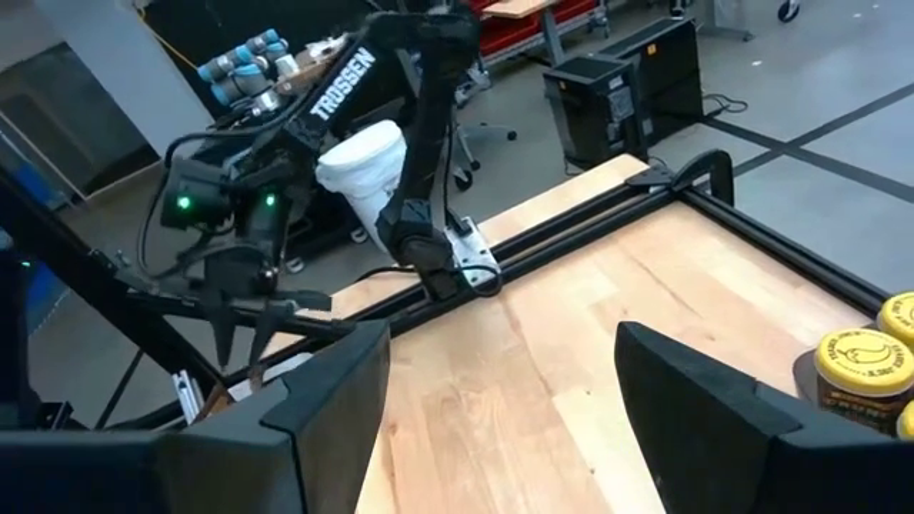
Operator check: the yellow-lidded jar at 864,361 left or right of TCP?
Right
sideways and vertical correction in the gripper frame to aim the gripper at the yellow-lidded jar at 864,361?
0.250 meters right; 0.110 meters down
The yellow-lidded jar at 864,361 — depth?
0.295 meters
